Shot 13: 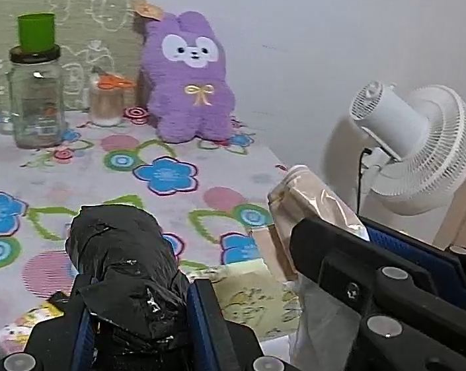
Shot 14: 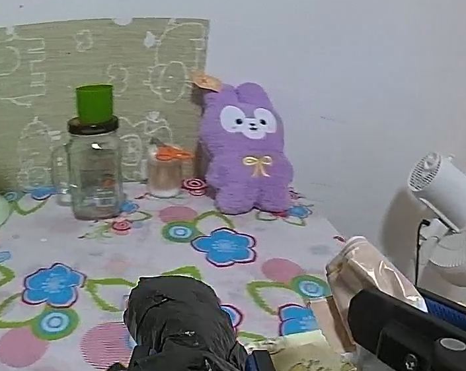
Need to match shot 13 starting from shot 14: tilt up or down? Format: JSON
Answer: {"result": "down"}
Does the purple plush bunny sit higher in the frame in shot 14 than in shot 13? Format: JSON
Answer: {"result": "no"}
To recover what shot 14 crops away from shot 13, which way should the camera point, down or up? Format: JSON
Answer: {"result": "down"}
